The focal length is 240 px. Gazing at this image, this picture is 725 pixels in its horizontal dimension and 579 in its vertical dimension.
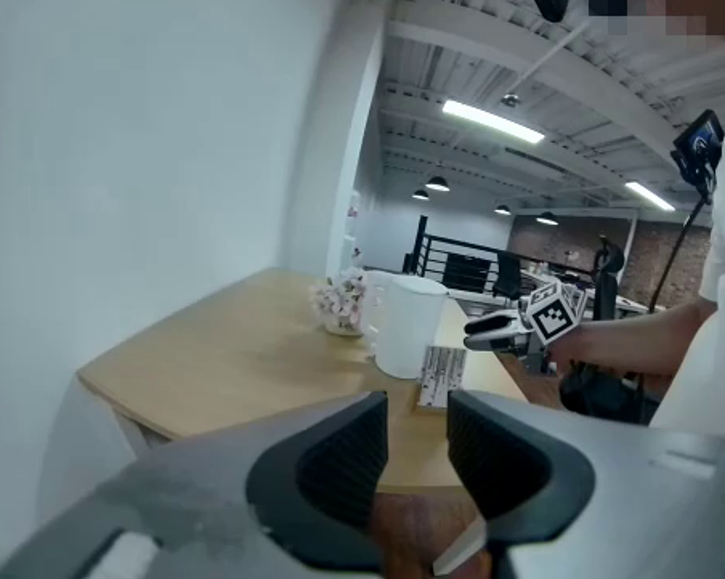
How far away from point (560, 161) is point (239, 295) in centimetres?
421.4

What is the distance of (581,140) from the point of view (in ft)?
6.761

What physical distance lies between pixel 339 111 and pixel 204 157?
0.973m

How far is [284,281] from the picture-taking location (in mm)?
1069

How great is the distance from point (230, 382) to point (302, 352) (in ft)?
0.615

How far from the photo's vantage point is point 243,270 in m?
0.997

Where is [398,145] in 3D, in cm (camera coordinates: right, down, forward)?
(56.3, -251.7, 375.8)

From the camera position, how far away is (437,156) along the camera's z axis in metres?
3.683

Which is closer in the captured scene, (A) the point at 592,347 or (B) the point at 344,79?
(A) the point at 592,347

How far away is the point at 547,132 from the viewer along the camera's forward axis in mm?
2266

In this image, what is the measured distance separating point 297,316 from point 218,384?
0.355 meters

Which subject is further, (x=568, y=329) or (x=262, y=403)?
(x=262, y=403)

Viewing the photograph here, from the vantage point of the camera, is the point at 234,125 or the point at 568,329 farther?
the point at 234,125

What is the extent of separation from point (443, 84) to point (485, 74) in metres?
0.553

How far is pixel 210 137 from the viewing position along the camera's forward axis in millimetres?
604

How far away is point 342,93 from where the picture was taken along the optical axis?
3.957 ft

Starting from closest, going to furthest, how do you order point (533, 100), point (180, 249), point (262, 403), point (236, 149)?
point (262, 403), point (180, 249), point (236, 149), point (533, 100)

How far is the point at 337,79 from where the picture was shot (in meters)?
1.179

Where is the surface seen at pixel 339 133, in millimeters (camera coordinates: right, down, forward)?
(-165, -912, 1280)

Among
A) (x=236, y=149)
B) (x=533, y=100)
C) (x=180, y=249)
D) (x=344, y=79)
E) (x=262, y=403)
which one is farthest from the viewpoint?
(x=533, y=100)

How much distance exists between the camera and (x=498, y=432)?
7.0cm

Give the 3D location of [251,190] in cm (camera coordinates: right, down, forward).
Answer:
(-45.6, -38.6, 90.6)

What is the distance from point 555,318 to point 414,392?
0.330 metres
